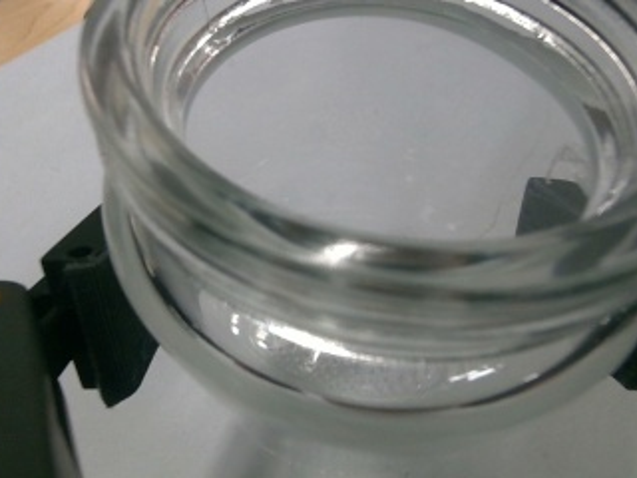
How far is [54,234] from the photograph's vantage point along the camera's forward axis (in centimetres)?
20.0

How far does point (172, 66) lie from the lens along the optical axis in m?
0.15

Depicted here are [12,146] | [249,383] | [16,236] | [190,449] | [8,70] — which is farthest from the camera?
[8,70]

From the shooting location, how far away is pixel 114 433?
6.08 inches

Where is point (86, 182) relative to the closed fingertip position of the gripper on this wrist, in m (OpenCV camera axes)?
(-0.123, -0.024, 0.110)

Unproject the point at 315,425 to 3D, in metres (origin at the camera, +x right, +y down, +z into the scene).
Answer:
(0.000, 0.030, 0.070)

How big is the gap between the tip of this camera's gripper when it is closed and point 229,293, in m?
0.04

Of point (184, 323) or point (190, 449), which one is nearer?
point (184, 323)

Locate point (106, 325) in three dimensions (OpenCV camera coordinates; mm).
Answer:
(-38, 15, 77)

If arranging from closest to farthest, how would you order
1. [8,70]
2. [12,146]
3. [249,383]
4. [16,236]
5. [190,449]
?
[249,383], [190,449], [16,236], [12,146], [8,70]

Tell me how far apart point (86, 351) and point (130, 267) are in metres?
0.02

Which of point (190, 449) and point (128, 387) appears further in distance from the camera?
point (190, 449)

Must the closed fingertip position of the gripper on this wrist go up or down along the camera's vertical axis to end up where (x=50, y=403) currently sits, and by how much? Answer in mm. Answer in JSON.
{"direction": "down", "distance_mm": 25}

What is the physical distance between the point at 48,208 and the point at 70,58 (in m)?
0.12

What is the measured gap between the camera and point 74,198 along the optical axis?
0.696 feet

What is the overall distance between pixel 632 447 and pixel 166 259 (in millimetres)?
181

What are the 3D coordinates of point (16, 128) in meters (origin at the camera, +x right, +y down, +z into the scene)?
(-0.163, -0.060, 0.236)

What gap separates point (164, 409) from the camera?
160 mm

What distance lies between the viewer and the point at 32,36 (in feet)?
0.96

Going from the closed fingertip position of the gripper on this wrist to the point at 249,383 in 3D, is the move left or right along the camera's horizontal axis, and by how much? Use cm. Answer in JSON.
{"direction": "left", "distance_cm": 1.9}

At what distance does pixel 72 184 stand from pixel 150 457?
0.453ft

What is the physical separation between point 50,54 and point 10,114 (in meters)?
0.06

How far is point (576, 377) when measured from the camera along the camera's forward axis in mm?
72

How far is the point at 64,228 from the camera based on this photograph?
0.20m

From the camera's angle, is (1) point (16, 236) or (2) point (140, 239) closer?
(2) point (140, 239)

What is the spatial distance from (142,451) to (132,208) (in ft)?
0.35

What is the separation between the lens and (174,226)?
3.37 inches
